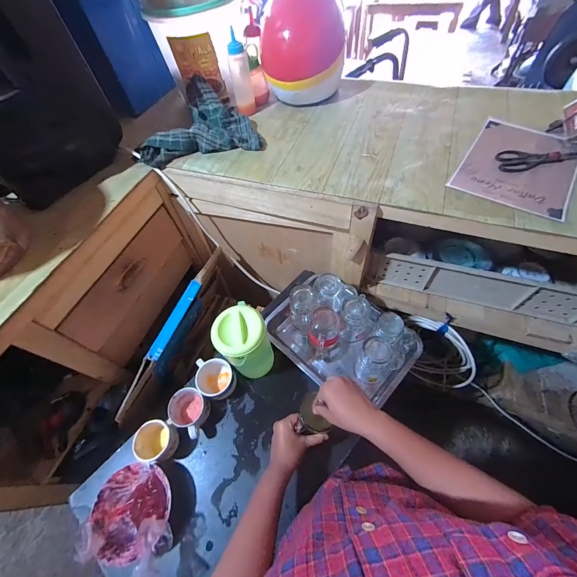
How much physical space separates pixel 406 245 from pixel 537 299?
0.354m

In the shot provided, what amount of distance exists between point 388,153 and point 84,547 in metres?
1.008

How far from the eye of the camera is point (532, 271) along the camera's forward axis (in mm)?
791

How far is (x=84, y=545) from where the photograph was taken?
0.493 metres

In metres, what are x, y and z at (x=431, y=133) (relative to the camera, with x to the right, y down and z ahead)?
(0.362, -0.391, 0.702)

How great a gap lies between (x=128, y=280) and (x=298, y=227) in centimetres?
47.1

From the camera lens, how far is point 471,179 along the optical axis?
0.600 metres

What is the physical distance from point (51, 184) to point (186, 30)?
54.8cm

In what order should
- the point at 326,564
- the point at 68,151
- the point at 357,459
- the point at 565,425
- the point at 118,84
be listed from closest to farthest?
the point at 326,564
the point at 357,459
the point at 68,151
the point at 118,84
the point at 565,425

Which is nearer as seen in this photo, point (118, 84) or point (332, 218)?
point (332, 218)

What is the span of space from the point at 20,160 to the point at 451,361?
1.361 meters

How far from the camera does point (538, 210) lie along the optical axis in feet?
1.775

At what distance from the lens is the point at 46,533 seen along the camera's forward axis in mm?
1244

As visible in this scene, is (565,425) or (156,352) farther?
(565,425)

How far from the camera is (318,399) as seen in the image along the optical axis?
0.512 metres

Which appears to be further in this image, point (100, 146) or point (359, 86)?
point (359, 86)

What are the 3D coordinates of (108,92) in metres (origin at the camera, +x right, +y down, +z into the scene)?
(-0.519, -0.563, 0.800)

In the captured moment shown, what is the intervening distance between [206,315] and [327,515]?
74.4cm

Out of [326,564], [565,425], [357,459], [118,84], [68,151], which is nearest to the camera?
[326,564]

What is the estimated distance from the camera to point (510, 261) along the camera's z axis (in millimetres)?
799

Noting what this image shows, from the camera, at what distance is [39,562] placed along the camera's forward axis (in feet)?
3.958

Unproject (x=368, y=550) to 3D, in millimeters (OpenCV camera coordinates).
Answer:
(69, 227, 241)

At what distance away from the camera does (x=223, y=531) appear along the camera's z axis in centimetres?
56.0
